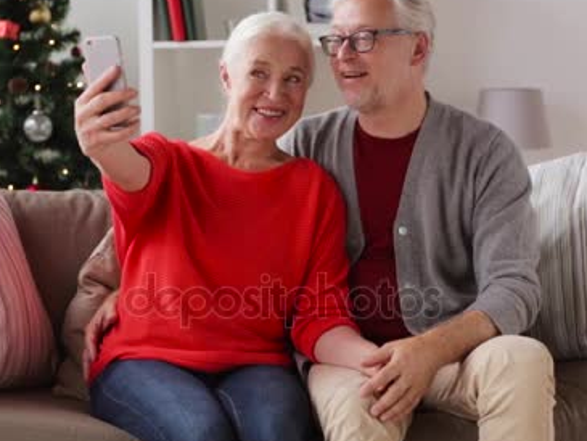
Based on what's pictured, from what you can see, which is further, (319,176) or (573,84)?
(573,84)

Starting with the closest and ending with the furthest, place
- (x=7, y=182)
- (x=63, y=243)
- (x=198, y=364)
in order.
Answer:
(x=198, y=364) → (x=63, y=243) → (x=7, y=182)

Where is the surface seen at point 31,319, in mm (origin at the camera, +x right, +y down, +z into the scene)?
(-499, 188, 2150)

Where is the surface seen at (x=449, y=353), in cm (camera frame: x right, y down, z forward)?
(26, 22, 189)

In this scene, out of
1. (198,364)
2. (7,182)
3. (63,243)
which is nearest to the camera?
(198,364)

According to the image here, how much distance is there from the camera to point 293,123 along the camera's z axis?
210cm

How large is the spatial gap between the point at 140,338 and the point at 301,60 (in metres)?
0.59

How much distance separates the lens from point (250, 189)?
2.04 meters

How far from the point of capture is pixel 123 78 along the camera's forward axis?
176cm

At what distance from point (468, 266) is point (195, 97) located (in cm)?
198

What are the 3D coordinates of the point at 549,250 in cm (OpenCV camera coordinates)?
(55, 6, 243)

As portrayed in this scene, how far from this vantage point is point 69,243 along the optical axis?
2390mm

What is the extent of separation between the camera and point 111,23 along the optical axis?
3998mm

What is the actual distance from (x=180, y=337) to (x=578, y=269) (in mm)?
907

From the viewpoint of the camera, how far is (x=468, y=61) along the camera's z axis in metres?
3.89

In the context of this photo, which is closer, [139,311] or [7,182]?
[139,311]

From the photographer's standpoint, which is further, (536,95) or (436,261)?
(536,95)

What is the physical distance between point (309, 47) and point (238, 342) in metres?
0.56

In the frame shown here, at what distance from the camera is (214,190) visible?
2.03m

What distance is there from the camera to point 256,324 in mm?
2001

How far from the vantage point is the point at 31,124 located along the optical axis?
347cm

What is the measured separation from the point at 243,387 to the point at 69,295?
24.8 inches

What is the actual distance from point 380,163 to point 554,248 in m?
0.49
